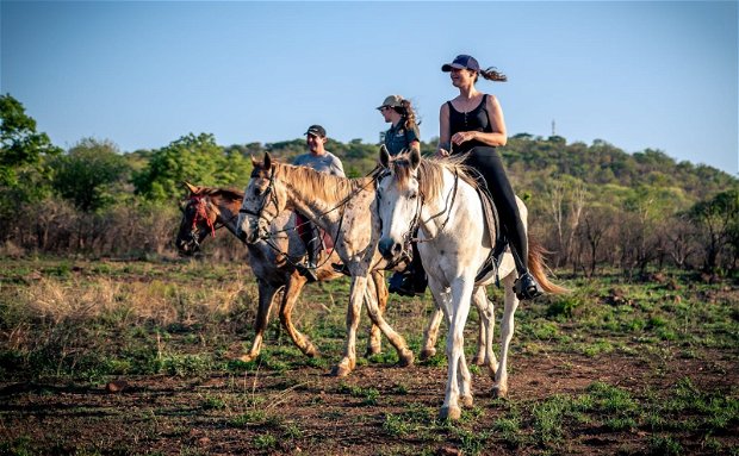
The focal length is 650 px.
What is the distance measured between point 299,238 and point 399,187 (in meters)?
3.73

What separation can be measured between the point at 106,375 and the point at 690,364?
7.23 metres

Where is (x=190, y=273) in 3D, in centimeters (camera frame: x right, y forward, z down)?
(-506, 1848, 128)

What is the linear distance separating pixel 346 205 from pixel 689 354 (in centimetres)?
504

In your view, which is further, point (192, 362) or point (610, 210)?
point (610, 210)

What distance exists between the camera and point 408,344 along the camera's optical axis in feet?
31.0

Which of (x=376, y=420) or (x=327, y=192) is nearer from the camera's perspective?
(x=376, y=420)

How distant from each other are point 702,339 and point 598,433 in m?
5.22

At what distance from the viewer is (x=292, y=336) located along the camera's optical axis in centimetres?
870

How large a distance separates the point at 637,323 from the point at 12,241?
69.1ft

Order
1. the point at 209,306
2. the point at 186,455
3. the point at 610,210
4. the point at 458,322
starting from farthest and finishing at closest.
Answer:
the point at 610,210
the point at 209,306
the point at 458,322
the point at 186,455

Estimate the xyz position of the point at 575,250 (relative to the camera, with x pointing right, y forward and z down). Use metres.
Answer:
(6.27, 19.95, 0.69)

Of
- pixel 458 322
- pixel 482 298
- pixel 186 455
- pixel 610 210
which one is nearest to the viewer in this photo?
pixel 186 455

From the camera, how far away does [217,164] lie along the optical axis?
2800 centimetres

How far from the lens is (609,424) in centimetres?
563

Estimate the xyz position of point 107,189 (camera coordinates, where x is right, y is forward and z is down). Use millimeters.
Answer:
(-11751, 29406, -1713)

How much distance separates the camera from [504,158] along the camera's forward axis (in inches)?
2203

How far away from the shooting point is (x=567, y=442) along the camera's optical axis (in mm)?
5246

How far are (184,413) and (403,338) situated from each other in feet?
12.3

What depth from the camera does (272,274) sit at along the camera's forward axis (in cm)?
897

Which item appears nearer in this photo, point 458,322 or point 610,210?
point 458,322

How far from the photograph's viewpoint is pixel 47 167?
24.8 m

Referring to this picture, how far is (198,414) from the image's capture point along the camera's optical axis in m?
6.18
